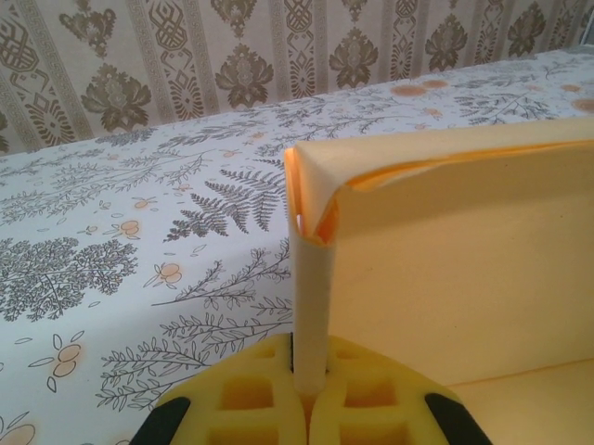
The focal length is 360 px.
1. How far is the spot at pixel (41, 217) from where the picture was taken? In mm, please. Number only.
257
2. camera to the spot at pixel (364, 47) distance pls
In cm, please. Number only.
45.1
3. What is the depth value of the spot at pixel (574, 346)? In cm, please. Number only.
13.3
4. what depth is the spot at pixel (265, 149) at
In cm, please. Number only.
31.9
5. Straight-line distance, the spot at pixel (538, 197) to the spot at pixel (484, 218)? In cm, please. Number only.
1.6
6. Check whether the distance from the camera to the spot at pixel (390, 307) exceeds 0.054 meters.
yes
